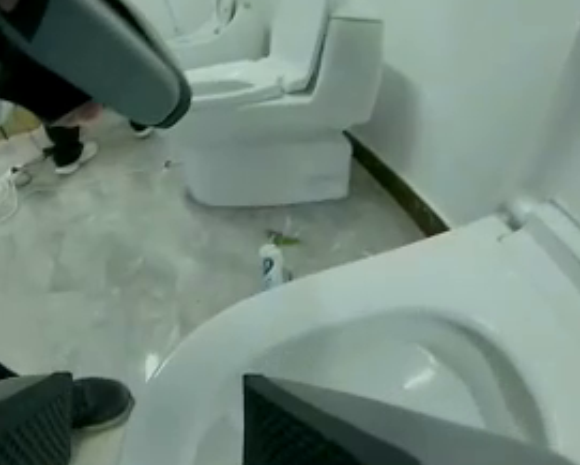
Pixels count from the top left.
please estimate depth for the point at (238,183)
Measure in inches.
I'd estimate 42.7 in.
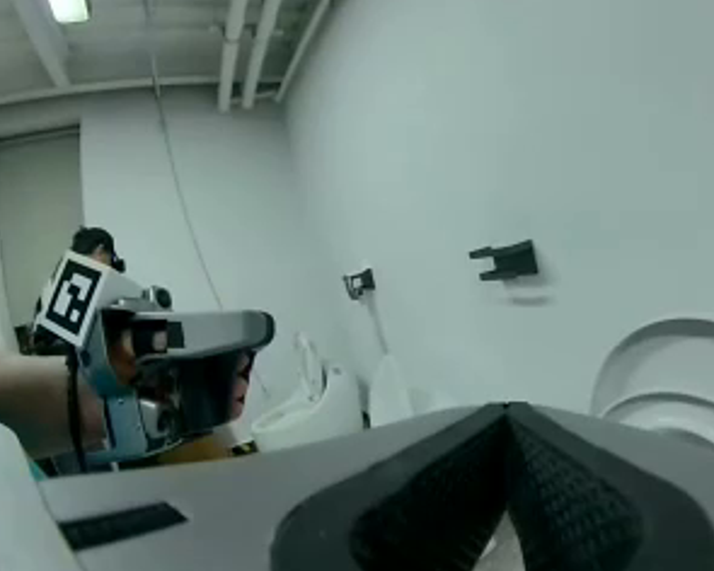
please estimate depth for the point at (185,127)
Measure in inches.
I'd estimate 105.0 in.
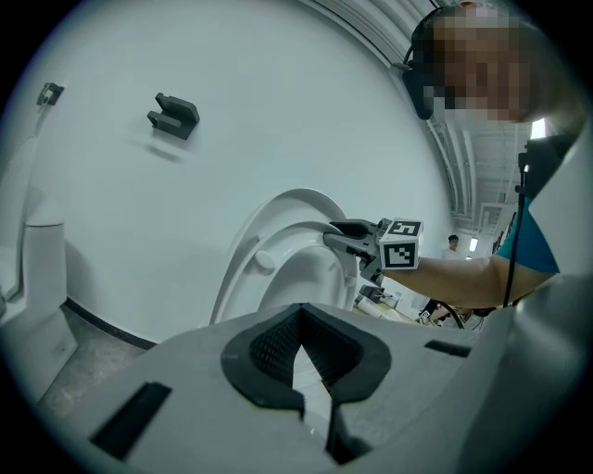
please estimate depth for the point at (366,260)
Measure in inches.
I'd estimate 10.9 in.
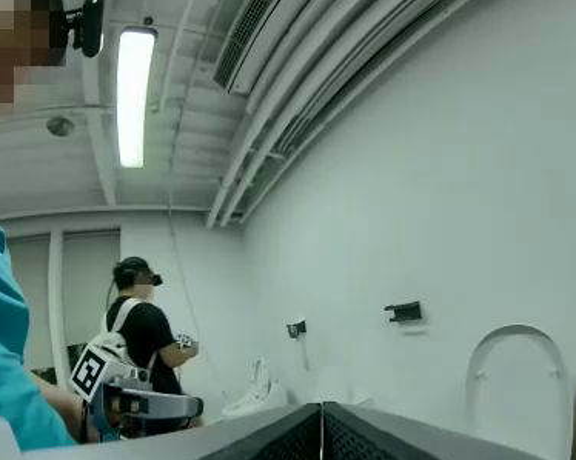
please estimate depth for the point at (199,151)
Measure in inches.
I'd estimate 92.8 in.
